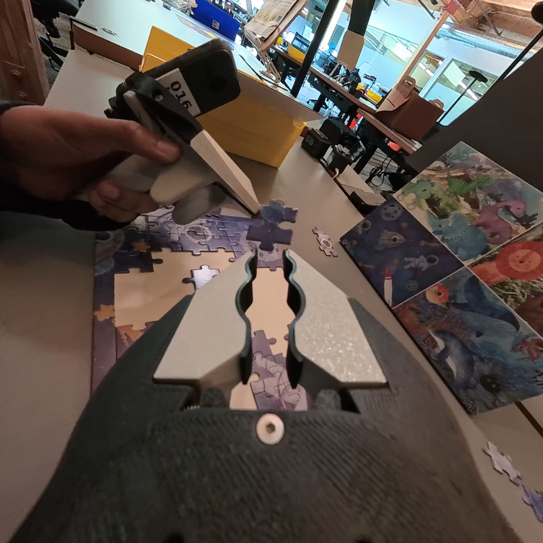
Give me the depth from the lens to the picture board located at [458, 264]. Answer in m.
0.310
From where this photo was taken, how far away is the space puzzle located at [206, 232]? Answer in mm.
289
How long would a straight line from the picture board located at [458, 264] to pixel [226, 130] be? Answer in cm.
43.8
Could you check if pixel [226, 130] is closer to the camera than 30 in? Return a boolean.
true
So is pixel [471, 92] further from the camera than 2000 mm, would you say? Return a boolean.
true
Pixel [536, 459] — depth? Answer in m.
0.282
